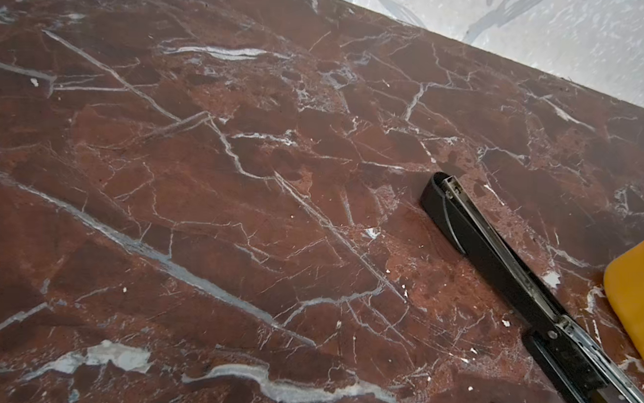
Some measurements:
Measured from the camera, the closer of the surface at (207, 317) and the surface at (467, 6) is the surface at (207, 317).
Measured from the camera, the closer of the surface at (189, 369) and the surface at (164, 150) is the surface at (189, 369).
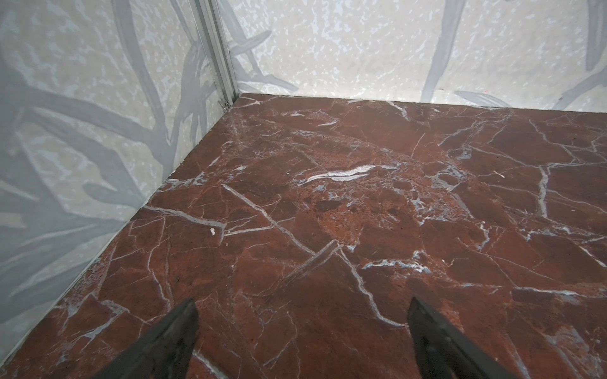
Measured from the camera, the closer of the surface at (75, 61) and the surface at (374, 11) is the surface at (75, 61).
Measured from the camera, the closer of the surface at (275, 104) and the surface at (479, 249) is the surface at (479, 249).
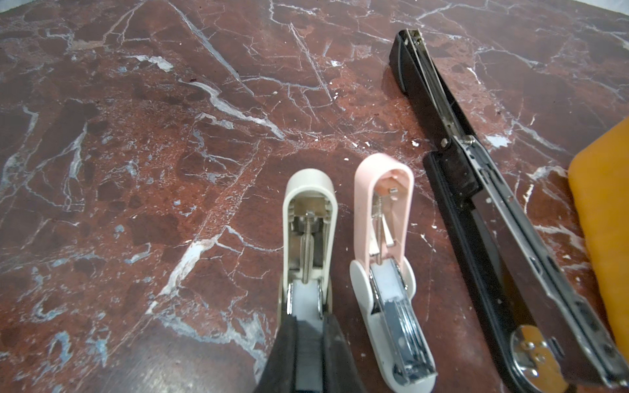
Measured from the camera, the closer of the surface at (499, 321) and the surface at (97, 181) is the surface at (499, 321).
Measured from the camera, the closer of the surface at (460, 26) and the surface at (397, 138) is the surface at (397, 138).
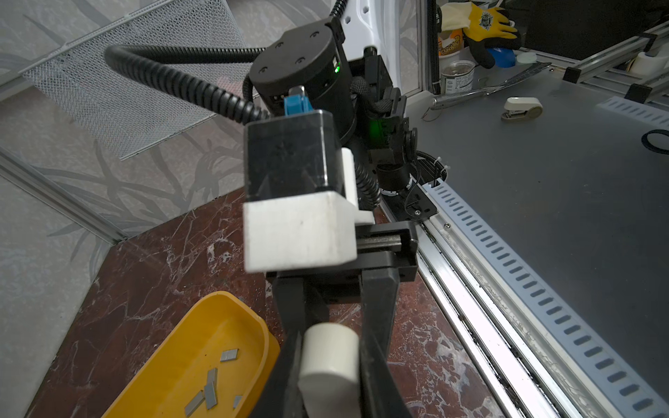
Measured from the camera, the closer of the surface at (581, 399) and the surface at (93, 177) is the surface at (581, 399).
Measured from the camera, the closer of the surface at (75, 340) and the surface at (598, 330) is the surface at (598, 330).
